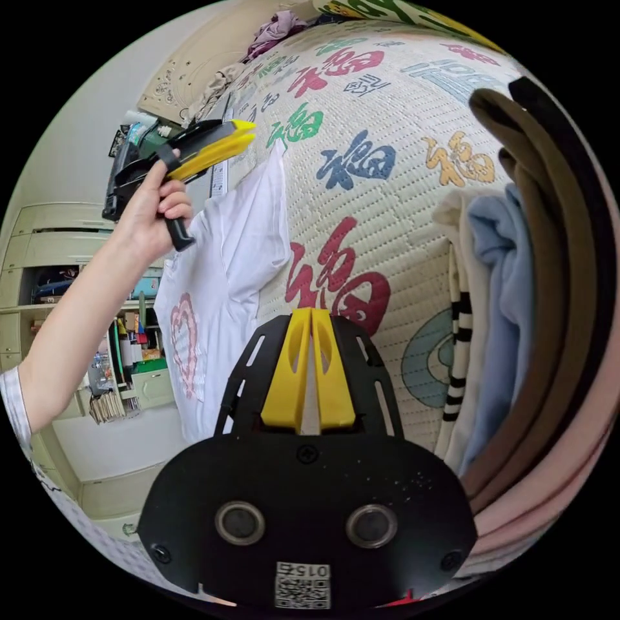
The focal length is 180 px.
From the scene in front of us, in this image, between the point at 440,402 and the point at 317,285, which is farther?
the point at 317,285

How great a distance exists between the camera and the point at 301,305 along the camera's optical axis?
249 mm

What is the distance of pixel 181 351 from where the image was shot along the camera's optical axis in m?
0.537

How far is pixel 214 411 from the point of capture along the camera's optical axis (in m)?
0.412

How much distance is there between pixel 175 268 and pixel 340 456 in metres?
0.758

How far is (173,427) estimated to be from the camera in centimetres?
233.4

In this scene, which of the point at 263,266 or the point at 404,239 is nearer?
the point at 404,239

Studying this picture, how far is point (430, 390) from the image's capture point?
16.2 cm

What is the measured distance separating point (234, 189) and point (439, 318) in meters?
0.477

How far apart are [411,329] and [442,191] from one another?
0.495 ft

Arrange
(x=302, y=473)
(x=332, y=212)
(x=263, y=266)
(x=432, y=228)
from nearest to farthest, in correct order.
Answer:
1. (x=302, y=473)
2. (x=432, y=228)
3. (x=332, y=212)
4. (x=263, y=266)

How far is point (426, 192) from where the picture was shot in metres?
0.143

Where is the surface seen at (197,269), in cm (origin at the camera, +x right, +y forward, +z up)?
(-31.0, 42.9, 12.5)

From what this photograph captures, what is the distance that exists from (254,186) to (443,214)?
0.342 m

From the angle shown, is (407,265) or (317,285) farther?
(317,285)

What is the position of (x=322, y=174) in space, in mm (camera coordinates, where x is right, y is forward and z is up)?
(15, 209, 196)

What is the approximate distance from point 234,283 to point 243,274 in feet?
0.107

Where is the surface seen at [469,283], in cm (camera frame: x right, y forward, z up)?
(10.8, 9.6, 2.2)

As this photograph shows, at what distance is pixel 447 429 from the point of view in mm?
138

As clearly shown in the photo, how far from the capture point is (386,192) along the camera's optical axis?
0.549ft

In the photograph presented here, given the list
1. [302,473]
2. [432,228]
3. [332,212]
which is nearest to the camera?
[302,473]

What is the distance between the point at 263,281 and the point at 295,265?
73 mm

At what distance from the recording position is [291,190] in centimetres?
24.5
